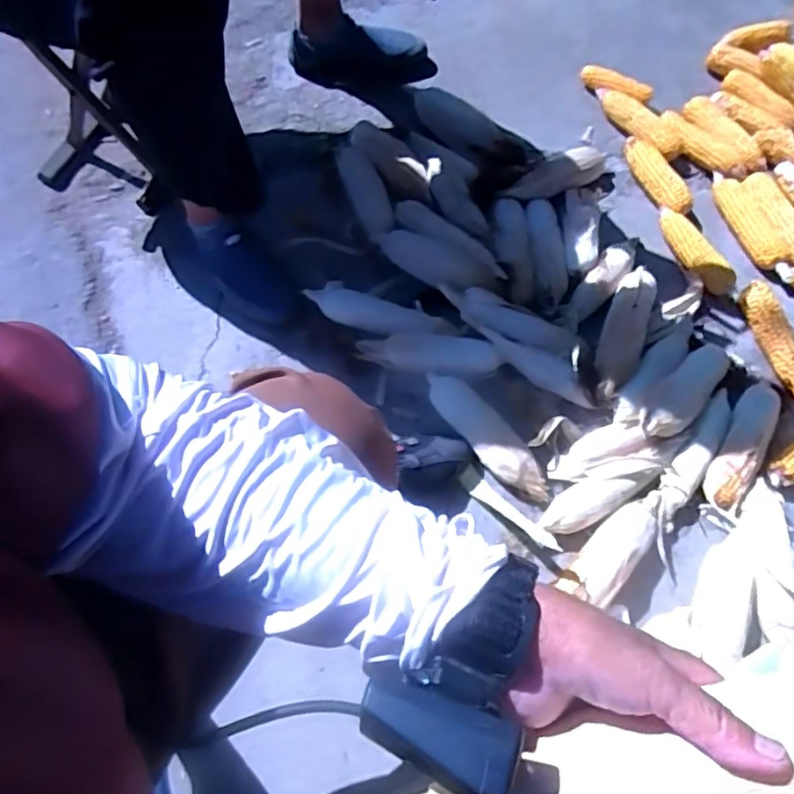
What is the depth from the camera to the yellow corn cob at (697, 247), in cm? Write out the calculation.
Opposite edges: (659, 213), (731, 293)
True span parallel to the image plane ≈ 17.8 cm
Span in the image = √((731 - 659)² + (293 - 213)²) = 108 px
Focal length ≈ 600 px
Distance = focal length · true span / span in the image = 600 · 17.8 / 108 = 98.9 cm
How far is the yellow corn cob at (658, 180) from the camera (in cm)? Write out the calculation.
Opposite edges: (625, 141), (688, 213)
True span parallel to the image plane ≈ 17.1 cm
Span in the image = √((688 - 625)² + (213 - 141)²) = 96 px
Distance = focal length · true span / span in the image = 600 · 17.1 / 96 = 106.9 cm
